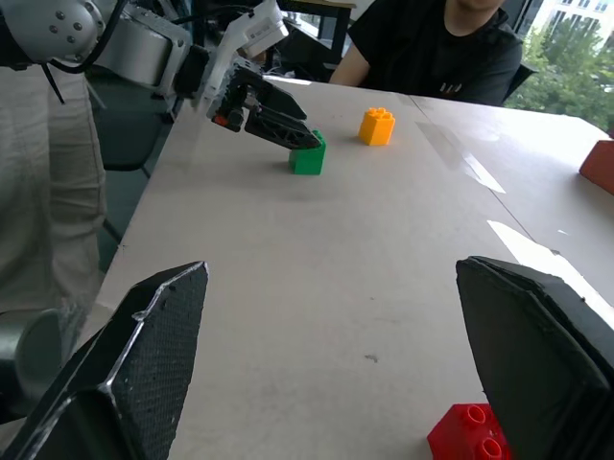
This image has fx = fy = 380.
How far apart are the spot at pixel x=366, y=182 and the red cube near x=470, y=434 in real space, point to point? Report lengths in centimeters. ~29.0 centimeters
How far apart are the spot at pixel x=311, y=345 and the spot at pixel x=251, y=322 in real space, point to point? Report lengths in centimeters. ~4.2 centimeters
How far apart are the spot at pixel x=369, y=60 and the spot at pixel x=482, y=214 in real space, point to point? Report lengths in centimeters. ~65.7 centimeters
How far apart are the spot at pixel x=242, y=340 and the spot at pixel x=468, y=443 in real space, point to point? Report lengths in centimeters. ~13.4 centimeters
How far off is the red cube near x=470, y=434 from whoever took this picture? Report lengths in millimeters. ~173 millimeters
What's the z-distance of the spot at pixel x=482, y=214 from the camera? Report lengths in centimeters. ~40.8 centimeters
